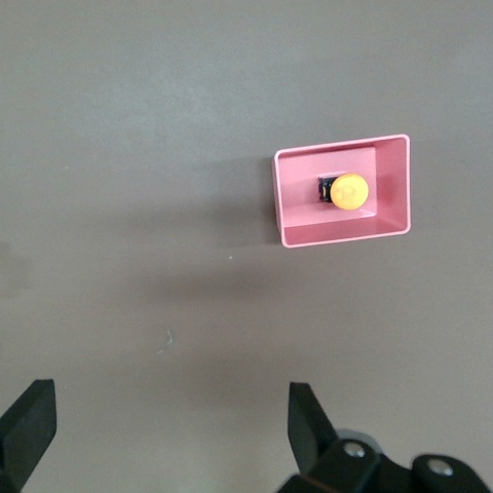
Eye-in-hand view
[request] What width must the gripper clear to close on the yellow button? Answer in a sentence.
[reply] The yellow button measures 40mm across.
